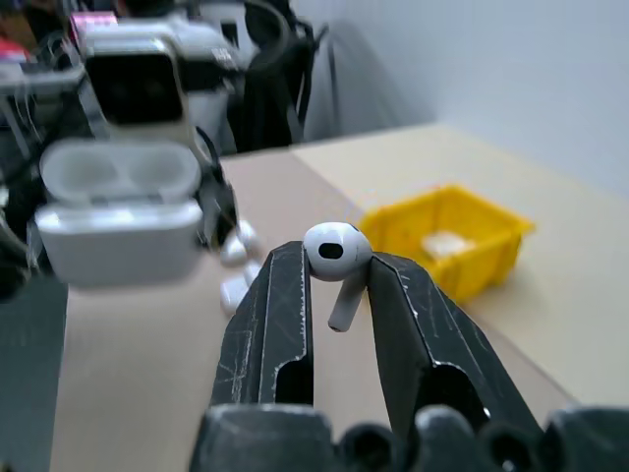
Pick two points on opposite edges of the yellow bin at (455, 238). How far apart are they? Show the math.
True size: about 13.2 cm
Edge pixels: (400, 203), (508, 271)
Size in pixels = sqrt((508 - 400)^2 + (271 - 203)^2) = 128 px
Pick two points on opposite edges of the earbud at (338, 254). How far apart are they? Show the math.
True size: about 2.4 cm
Edge pixels: (328, 223), (357, 309)
Size in pixels = sqrt((357 - 328)^2 + (309 - 223)^2) = 91 px
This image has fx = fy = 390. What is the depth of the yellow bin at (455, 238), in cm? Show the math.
Distance from the camera = focal length * true size / size in pixels = 390 * 13.2 / 128 = 40.2 cm
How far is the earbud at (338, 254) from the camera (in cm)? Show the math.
Distance from the camera = focal length * true size / size in pixels = 390 * 2.4 / 91 = 10.3 cm
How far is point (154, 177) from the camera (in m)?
0.133
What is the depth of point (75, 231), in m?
0.121
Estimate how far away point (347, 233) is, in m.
0.098
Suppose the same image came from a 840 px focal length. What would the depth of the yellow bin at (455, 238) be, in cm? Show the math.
Distance from the camera = focal length * true size / size in pixels = 840 * 13.2 / 128 = 86.6 cm
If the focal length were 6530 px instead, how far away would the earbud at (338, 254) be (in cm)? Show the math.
Distance from the camera = focal length * true size / size in pixels = 6530 * 2.4 / 91 = 172.2 cm
